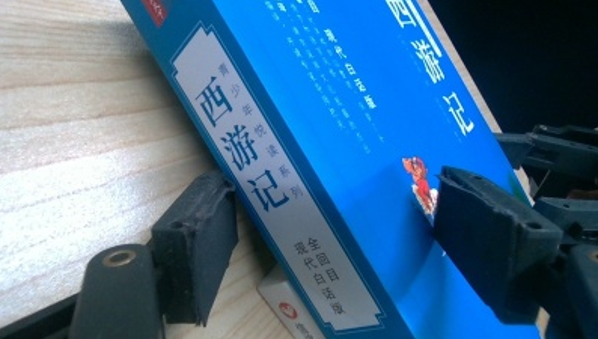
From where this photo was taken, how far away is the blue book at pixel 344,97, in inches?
It's roughly 3.7 in from the lens.
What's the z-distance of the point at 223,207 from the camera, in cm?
Maybe 7.8 cm.
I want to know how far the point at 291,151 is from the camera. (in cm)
Roughly 7.5 cm from the viewpoint.
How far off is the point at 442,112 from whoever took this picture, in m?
Roughly 0.152 m from the viewpoint.
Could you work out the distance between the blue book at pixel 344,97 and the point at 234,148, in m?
It comes to 0.035 m.
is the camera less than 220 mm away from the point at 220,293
yep
